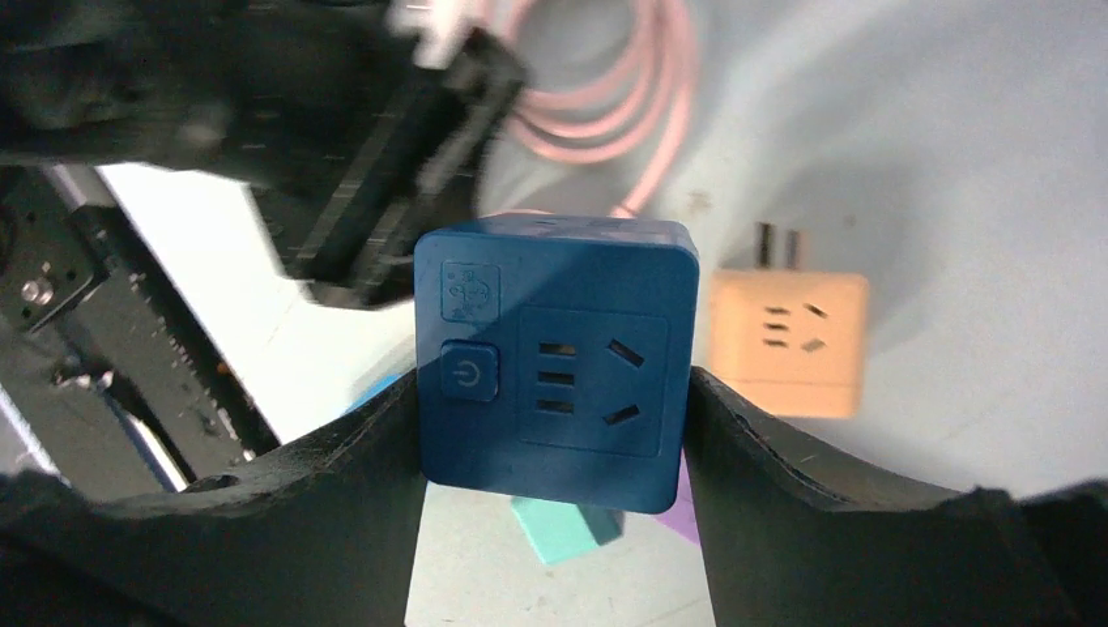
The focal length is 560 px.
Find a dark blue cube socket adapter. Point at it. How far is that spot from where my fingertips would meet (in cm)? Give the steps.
Where the fingertips would meet: pixel (555, 382), depth ≈ 14.9 cm
Dark blue cube socket adapter: pixel (555, 297), depth ≈ 11.0 cm
Forward = object depth - fingertip depth = 11.0 - 14.9 = -3.9 cm
Right of the fingertips ≈ 0.0 cm
Down from the fingertips ≈ -2.1 cm
Total distance = √(forward² + right² + down²) = √((-3.9)² + 0.0² + (-2.1)²) = 4.4 cm
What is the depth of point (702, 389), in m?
0.125
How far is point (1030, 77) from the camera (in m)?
0.247
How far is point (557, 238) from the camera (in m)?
0.109
